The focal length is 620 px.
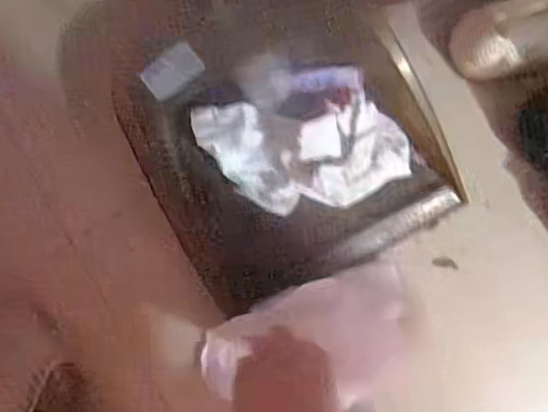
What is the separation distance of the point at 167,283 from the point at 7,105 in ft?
0.812

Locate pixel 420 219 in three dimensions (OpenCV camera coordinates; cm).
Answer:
(13.8, 1.3, 59.4)

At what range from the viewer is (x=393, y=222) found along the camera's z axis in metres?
0.588

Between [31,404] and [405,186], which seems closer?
[31,404]

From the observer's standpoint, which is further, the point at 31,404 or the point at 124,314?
the point at 124,314

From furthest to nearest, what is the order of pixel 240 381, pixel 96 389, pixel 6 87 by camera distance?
pixel 6 87 → pixel 96 389 → pixel 240 381

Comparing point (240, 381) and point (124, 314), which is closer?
point (240, 381)

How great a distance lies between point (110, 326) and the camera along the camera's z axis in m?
0.574

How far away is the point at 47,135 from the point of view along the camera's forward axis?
617 millimetres

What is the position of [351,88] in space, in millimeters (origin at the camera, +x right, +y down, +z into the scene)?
(70, -107, 567)

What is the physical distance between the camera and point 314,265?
578 millimetres

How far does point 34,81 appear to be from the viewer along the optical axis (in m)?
0.635

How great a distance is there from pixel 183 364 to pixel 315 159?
0.234 m

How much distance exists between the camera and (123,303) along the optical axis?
583mm

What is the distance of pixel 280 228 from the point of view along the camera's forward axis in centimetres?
58.3

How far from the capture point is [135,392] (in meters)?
0.571

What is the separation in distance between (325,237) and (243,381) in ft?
0.513

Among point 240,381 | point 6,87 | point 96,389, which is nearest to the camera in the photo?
point 240,381

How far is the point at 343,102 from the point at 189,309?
24.7cm

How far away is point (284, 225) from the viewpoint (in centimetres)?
58.2

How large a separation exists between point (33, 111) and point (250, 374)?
0.350 m

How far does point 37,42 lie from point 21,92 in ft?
0.251

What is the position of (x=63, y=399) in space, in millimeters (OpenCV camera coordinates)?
(-185, 170, 532)
